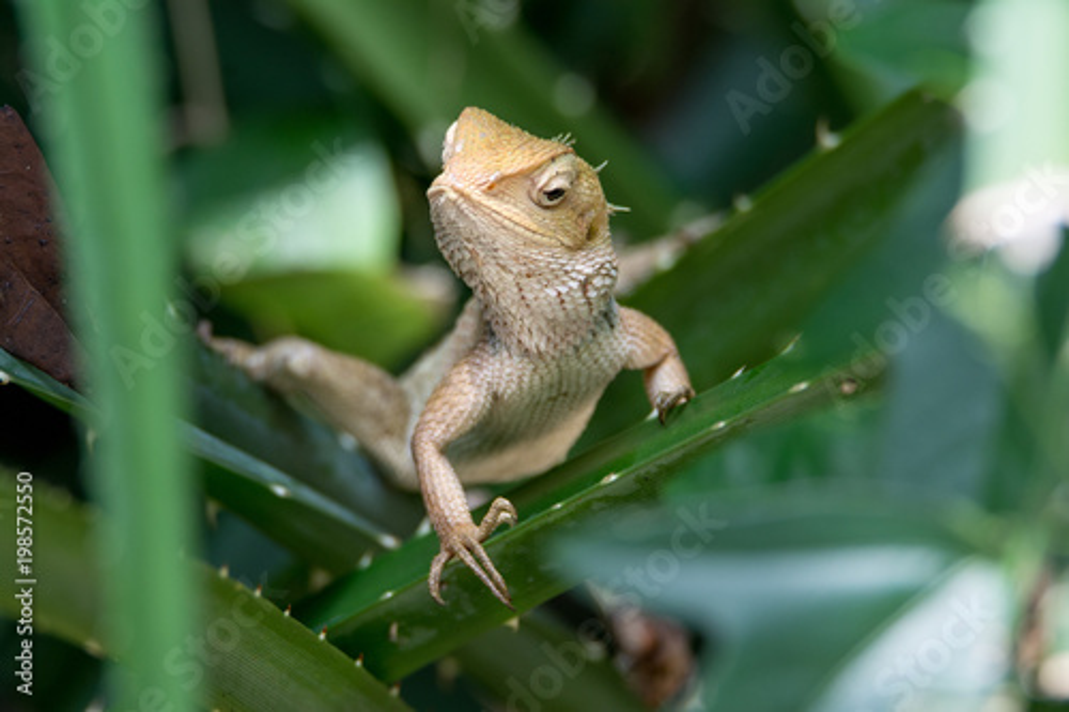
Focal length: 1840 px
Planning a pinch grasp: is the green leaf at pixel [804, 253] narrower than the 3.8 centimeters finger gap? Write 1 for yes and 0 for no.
1
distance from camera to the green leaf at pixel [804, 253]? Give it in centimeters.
Somewhere near 26.6 centimeters.
